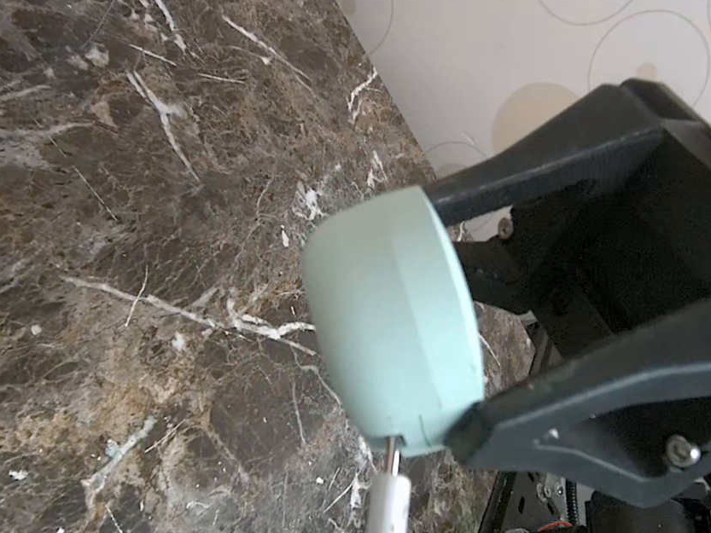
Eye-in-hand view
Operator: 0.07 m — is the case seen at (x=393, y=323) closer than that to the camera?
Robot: No.
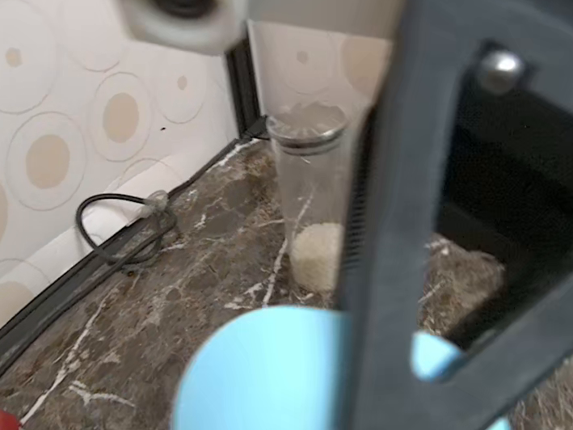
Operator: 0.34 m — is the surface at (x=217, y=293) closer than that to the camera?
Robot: No.
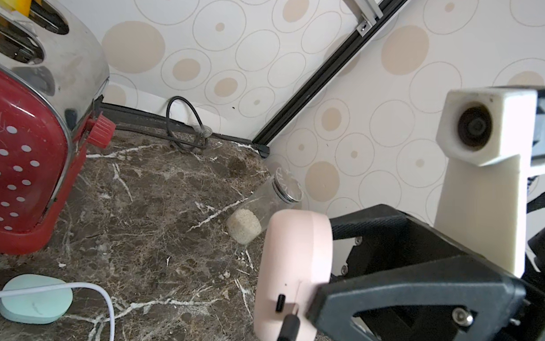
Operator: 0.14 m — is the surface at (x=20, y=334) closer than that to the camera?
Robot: No.
